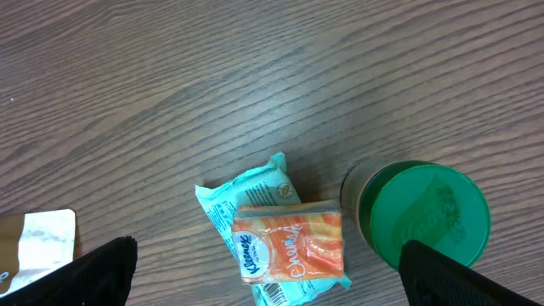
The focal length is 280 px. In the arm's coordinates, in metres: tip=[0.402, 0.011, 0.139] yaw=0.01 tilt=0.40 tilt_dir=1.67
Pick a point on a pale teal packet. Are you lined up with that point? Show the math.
Pale teal packet: at (261, 187)
Spot straight below the gripper: (275, 194)
Error right in the picture ≈ -0.011 m
Error up in the picture ≈ 0.005 m
Picture right, in the arm's axes = (cos(yaw), sin(yaw)) = (cos(0.01), sin(0.01)) = (1.000, 0.010)
Picture up, in the arm's axes = (-sin(yaw), cos(yaw)) = (-0.010, 1.000)
Move = error right · picture right + error up · picture up = -0.011 · (1.000, 0.010) + 0.005 · (-0.010, 1.000) = (-0.011, 0.005) m
Target = tip + move = (0.402, 0.011) + (-0.011, 0.005) = (0.391, 0.016) m
Length of the move = √((-0.011)² + 0.005²) = 0.012 m
Lined up (within 0.02 m)? 0.012 < 0.02, so yes
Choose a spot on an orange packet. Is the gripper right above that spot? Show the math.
Orange packet: at (286, 236)
Spot straight below the gripper: (275, 194)
Error right in the picture ≈ 0.008 m
Error up in the picture ≈ -0.025 m
Picture right, in the arm's axes = (cos(yaw), sin(yaw)) = (cos(0.01), sin(0.01)) = (1.000, 0.010)
Picture up, in the arm's axes = (-sin(yaw), cos(yaw)) = (-0.010, 1.000)
Move = error right · picture right + error up · picture up = 0.008 · (1.000, 0.010) + (-0.025) · (-0.010, 1.000) = (0.008, -0.025) m
Target = tip + move = (0.402, 0.011) + (0.008, -0.025) = (0.410, -0.014) m
Length of the move = √(0.008² + (-0.025)²) = 0.026 m
Lined up (within 0.02 m)? 0.026 ≥ 0.02, so no
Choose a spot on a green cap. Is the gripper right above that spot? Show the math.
Green cap: at (429, 208)
Spot straight below the gripper: (275, 194)
Error right in the picture ≈ 0.086 m
Error up in the picture ≈ 0.002 m
Picture right, in the arm's axes = (cos(yaw), sin(yaw)) = (cos(0.01), sin(0.01)) = (1.000, 0.010)
Picture up, in the arm's axes = (-sin(yaw), cos(yaw)) = (-0.010, 1.000)
Move = error right · picture right + error up · picture up = 0.086 · (1.000, 0.010) + 0.002 · (-0.010, 1.000) = (0.086, 0.003) m
Target = tip + move = (0.402, 0.011) + (0.086, 0.003) = (0.488, 0.014) m
Length of the move = √(0.086² + 0.003²) = 0.086 m
Lined up (within 0.02 m)? 0.086 ≥ 0.02, so no
